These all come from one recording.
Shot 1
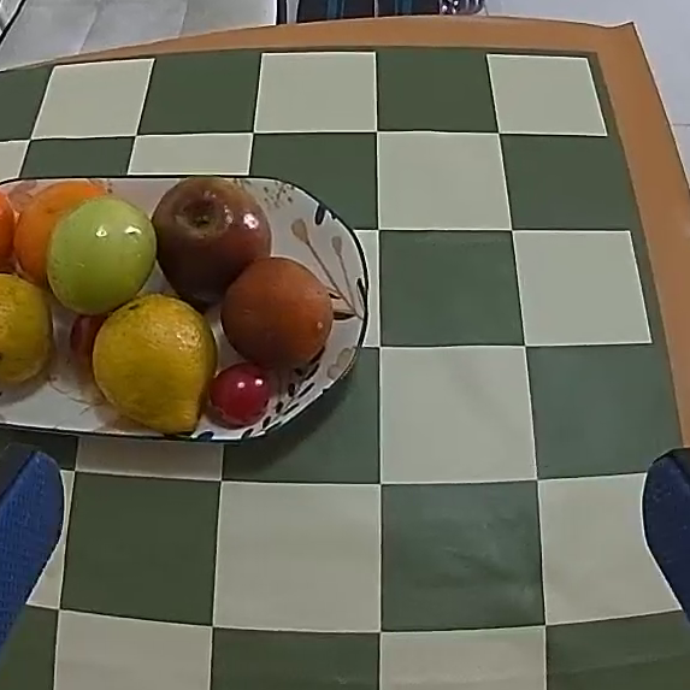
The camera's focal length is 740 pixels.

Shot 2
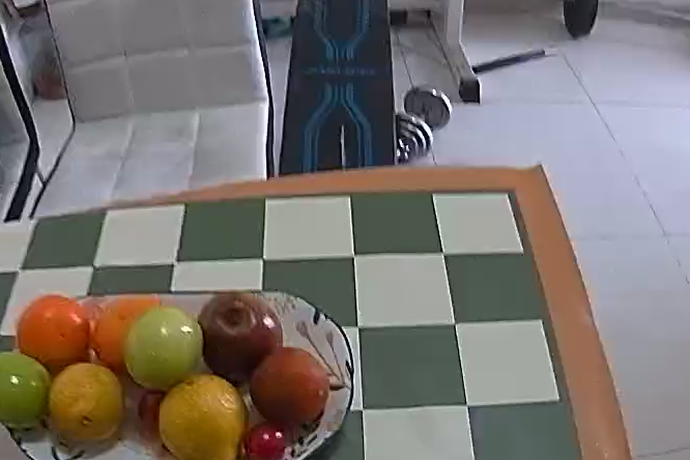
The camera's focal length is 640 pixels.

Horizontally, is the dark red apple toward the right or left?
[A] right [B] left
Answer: B
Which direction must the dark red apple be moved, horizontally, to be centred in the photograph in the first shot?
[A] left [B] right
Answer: B
